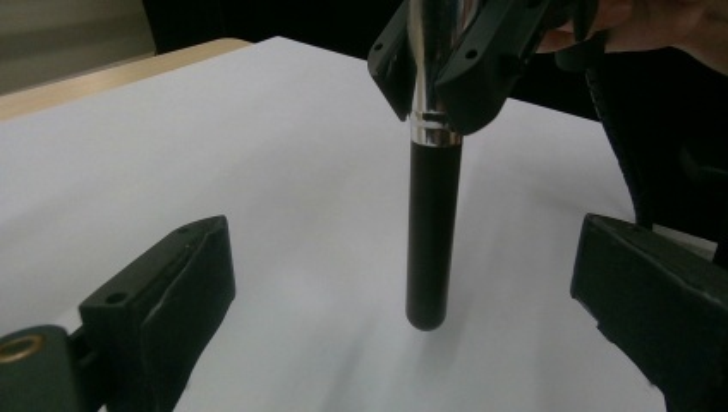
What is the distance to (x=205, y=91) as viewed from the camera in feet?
1.304

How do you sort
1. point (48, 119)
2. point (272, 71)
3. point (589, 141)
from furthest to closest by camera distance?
1. point (272, 71)
2. point (589, 141)
3. point (48, 119)

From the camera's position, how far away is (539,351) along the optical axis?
0.653 ft

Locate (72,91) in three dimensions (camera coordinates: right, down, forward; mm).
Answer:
(-320, -126, 405)

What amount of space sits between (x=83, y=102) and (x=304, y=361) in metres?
0.342

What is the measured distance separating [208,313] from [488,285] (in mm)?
189

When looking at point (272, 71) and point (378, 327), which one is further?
point (272, 71)

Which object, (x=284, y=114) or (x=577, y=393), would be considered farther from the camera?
(x=284, y=114)

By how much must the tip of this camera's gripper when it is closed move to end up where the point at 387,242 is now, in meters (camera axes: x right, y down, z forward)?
(0.006, 0.017, 0.138)

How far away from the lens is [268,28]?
3.987ft

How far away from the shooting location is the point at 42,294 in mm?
191

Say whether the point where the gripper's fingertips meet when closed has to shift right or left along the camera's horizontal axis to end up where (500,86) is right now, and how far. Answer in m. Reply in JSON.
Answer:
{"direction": "right", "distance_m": 0.029}

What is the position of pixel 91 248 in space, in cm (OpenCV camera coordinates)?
(-16.1, 2.5, 21.8)

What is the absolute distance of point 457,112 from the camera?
10.4 cm

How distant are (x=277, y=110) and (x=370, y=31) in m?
0.747

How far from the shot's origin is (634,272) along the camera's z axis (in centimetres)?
7.2

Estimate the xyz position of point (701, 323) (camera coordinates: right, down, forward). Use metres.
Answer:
(0.054, 0.019, 0.060)

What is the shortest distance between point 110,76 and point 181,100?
0.486ft

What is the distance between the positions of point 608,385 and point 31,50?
1690mm

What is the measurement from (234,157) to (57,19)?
1434 mm

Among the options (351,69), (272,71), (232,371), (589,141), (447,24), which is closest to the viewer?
(447,24)

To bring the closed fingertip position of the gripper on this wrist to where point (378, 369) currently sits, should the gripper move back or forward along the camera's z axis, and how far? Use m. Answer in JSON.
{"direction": "forward", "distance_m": 0.068}

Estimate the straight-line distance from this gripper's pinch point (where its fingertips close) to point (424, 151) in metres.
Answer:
0.026

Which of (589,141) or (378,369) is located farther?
(589,141)

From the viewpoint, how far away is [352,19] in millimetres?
1031

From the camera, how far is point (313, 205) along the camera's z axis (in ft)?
0.895

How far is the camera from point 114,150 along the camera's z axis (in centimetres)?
29.7
